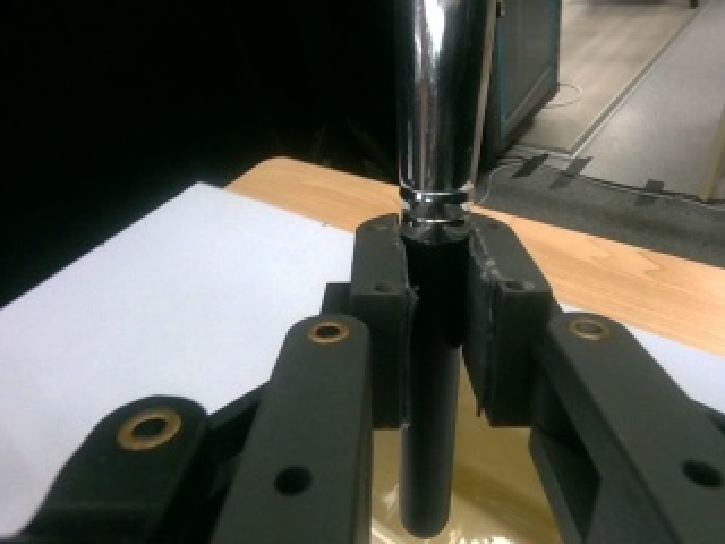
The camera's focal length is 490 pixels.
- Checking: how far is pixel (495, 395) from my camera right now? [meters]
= 0.082
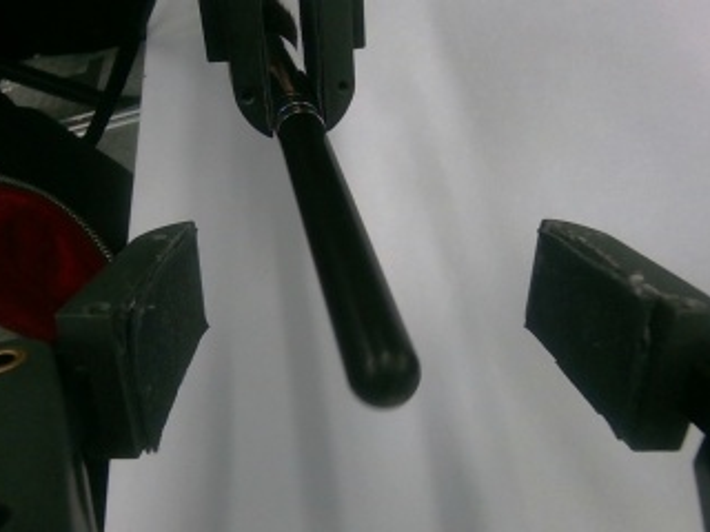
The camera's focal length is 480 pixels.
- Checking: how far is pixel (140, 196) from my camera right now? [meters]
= 0.240
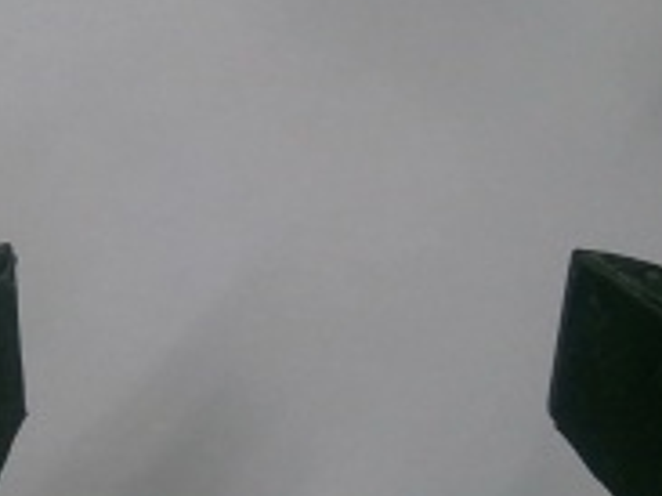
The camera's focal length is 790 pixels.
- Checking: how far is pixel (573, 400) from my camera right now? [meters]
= 0.105
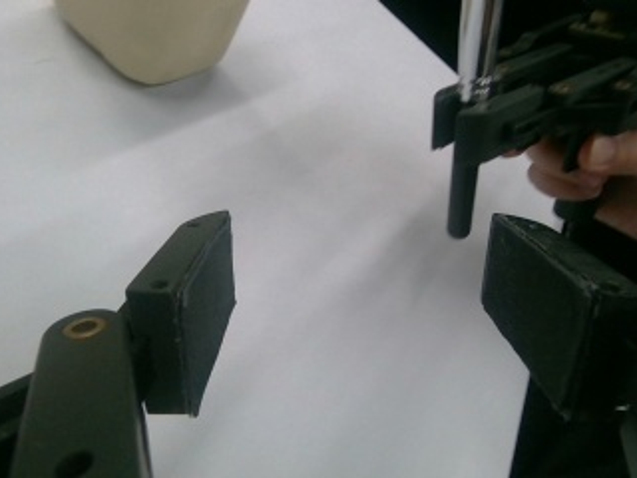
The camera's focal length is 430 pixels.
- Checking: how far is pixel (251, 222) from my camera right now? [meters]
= 0.237
